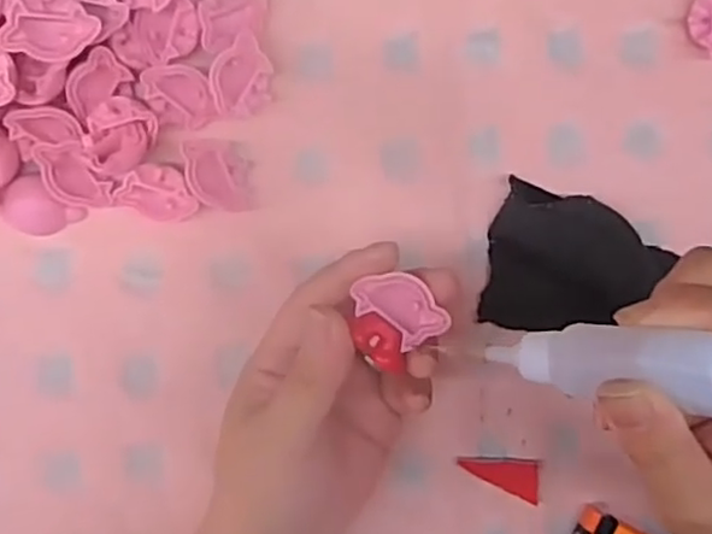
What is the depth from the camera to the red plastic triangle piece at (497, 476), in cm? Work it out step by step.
Edges: (457, 458), (540, 499)
Physical size parallel to the image plane ≈ 4.3 cm
Size in pixels = √((540 - 457)² + (499 - 458)²) = 93 px
Focal length ≈ 770 px
Distance = focal length × physical size / size in pixels = 770 × 4.3 / 93 = 35.6 cm
